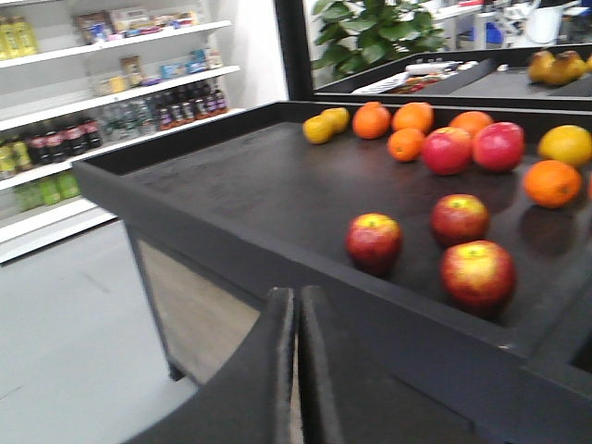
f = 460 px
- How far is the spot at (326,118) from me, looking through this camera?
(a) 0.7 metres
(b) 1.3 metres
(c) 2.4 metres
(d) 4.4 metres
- b
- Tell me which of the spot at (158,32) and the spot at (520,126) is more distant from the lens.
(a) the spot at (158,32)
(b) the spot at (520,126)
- a
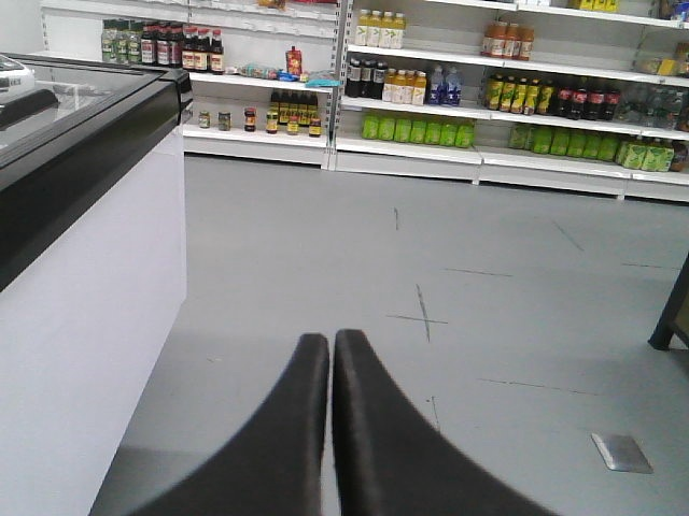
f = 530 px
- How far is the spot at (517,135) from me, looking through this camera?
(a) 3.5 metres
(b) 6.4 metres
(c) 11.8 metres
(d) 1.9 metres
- a
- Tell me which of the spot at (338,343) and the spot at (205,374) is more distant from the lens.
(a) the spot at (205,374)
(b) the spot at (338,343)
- a
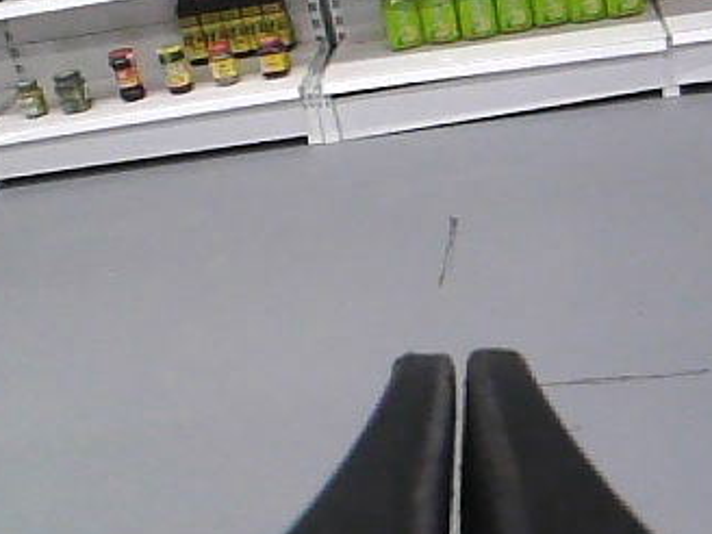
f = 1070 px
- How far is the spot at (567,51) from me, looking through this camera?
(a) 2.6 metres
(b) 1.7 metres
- a
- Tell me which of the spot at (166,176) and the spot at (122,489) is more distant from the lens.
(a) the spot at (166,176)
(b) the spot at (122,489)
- a
